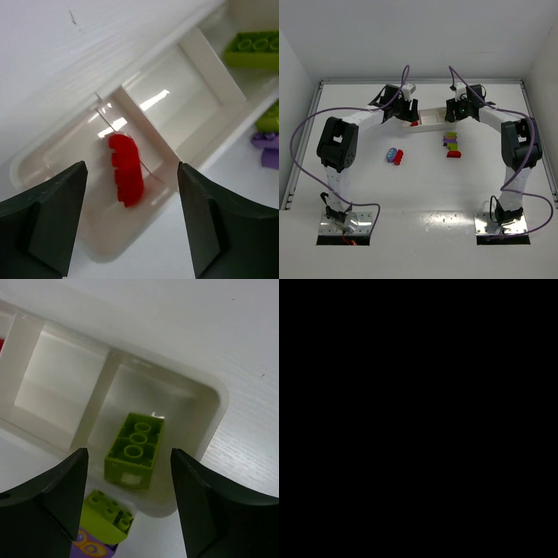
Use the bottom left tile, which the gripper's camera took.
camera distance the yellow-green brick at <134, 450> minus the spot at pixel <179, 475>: 35 millimetres
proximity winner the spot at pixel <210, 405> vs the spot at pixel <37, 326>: the spot at pixel <210, 405>
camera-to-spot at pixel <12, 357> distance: 199 millimetres
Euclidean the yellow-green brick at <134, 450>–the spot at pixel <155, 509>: 41 millimetres
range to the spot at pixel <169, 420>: 203 millimetres
